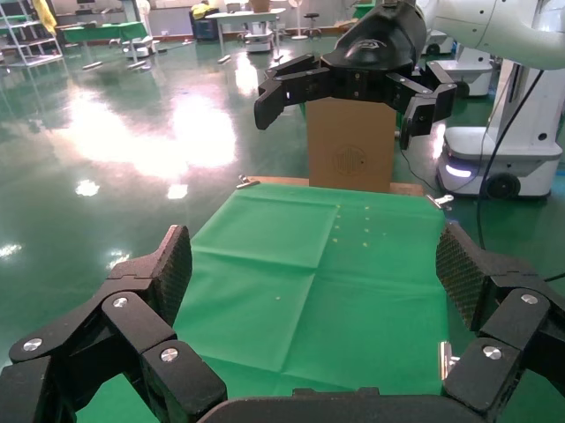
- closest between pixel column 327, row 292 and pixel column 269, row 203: Pixel column 327, row 292.
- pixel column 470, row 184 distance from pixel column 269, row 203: 172.1 centimeters.
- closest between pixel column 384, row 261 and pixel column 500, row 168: Pixel column 384, row 261.
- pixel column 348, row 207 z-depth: 104.2 centimeters.
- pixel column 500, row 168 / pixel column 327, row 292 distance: 190.1 centimeters.
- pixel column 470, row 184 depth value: 230.2 centimeters.
